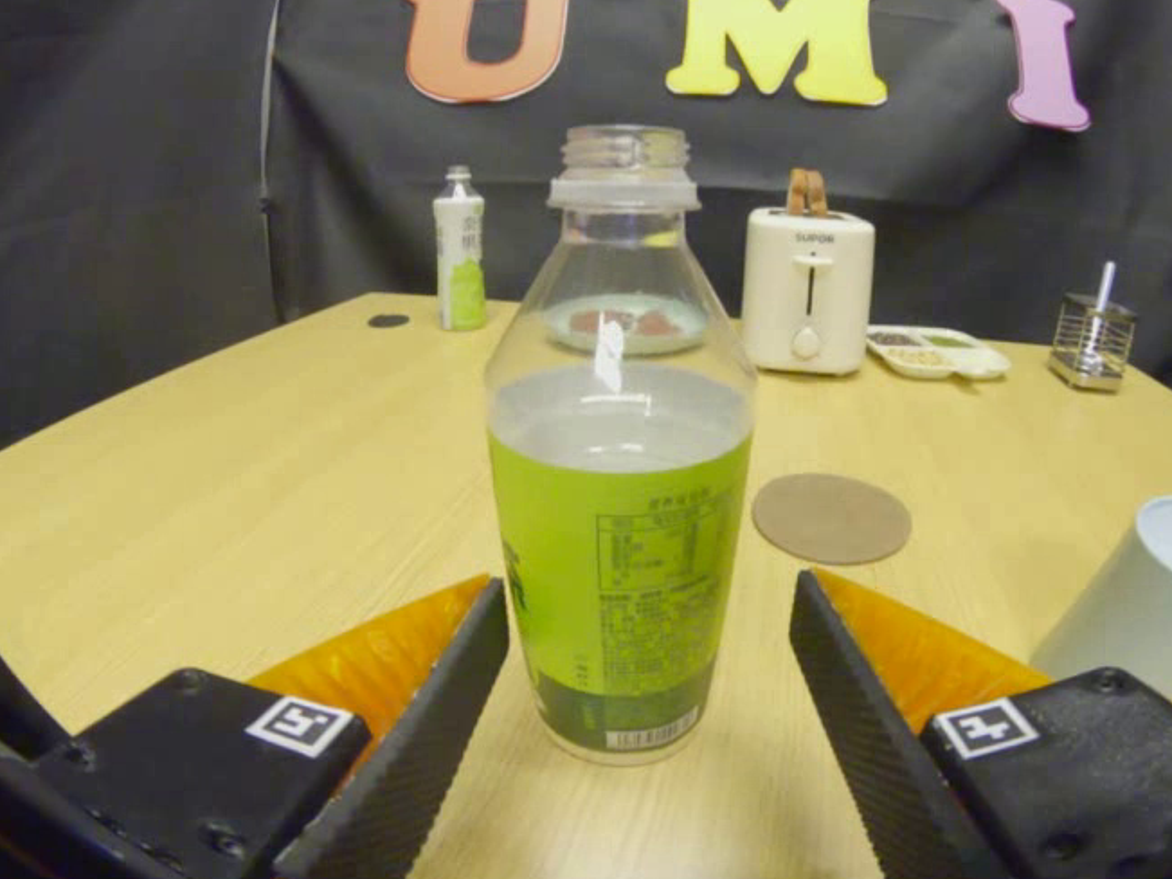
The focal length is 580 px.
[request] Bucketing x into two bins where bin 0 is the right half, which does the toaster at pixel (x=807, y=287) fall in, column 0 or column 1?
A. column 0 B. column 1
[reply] A
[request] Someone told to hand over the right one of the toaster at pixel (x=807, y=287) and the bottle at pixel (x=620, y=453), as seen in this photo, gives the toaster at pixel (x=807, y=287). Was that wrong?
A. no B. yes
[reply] A
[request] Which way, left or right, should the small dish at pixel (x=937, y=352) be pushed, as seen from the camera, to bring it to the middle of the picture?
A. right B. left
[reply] B
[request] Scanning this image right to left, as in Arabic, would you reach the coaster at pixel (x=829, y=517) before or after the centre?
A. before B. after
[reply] A
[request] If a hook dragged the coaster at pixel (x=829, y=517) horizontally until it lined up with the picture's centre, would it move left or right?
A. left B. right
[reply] A
